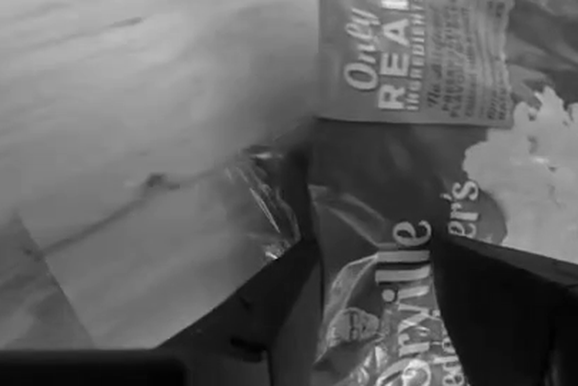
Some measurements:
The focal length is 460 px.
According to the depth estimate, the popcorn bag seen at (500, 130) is 0.114m from the camera.
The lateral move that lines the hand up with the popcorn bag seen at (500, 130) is 0.031m right.
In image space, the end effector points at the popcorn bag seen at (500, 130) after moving up.
